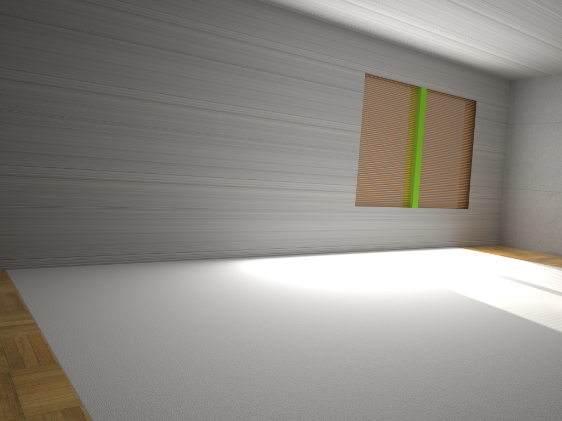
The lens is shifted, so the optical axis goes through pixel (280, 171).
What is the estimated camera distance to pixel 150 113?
204 inches

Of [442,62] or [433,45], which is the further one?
[442,62]

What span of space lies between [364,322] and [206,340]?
1.28 metres

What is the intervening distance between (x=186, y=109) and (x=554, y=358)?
161 inches

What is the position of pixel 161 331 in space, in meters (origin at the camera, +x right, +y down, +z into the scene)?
(-0.78, 1.04, 3.16)

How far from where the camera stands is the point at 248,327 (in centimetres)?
337

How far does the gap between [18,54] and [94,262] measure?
2111mm

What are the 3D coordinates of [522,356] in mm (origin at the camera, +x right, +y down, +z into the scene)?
(1601, 1222, 3212)

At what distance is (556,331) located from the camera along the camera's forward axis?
151 inches

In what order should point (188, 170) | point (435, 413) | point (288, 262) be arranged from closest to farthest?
point (435, 413) < point (188, 170) < point (288, 262)

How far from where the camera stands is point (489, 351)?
326cm

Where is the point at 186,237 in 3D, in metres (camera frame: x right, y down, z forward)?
(-1.06, 0.75, 5.49)

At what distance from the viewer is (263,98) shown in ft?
19.7

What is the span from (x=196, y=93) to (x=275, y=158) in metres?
1.33

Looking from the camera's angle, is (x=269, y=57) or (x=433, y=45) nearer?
(x=269, y=57)

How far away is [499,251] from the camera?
832 centimetres

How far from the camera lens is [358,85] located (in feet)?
22.7

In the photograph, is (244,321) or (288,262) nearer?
(244,321)

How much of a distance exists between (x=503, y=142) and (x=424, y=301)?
19.1ft

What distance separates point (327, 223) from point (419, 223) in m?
1.97

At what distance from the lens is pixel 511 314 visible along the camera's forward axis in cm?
424

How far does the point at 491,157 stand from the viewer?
8.99m

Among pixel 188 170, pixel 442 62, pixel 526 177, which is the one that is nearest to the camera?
pixel 188 170
